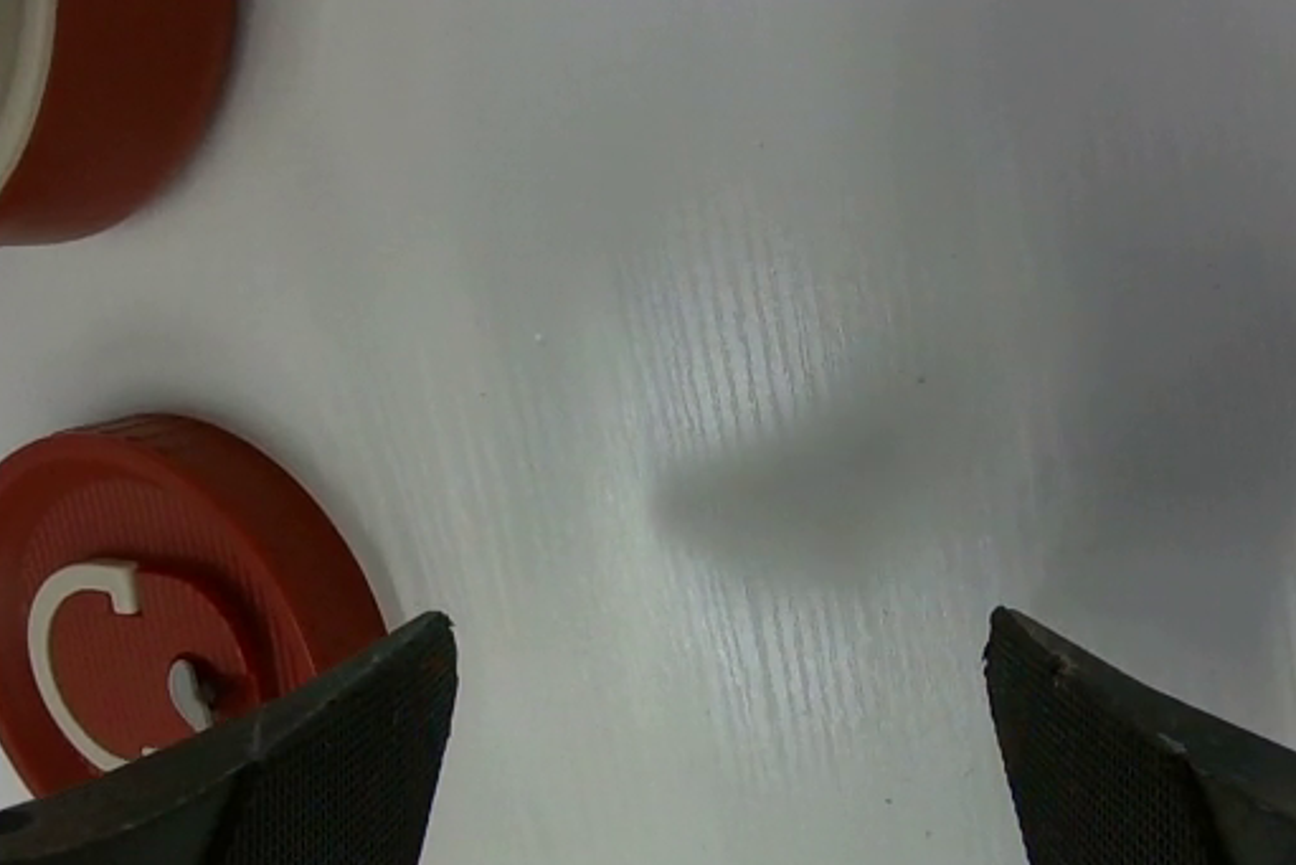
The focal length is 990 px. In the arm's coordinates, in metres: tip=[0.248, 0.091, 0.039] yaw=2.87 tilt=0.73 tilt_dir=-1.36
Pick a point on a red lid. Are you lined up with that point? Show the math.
Red lid: at (138, 572)
Where the gripper would land, going straight down: (780, 579)
Error right in the picture: about -0.140 m
Error up in the picture: about -0.009 m
Picture right, in the arm's axes = (cos(yaw), sin(yaw)) = (cos(2.87), sin(2.87)) = (-0.963, 0.268)
Picture up, in the arm's axes = (-sin(yaw), cos(yaw)) = (-0.268, -0.963)
Move = error right * picture right + error up * picture up = -0.140 * (-0.963, 0.268) + (-0.009) * (-0.268, -0.963) = (0.137, -0.029) m
Target = tip + move = (0.248, 0.091) + (0.137, -0.029) = (0.385, 0.062) m
Length of the move = sqrt(0.137^2 + (-0.029)^2) = 0.140 m
Lined up (within 0.02 m)? 0.140 >= 0.02, so no
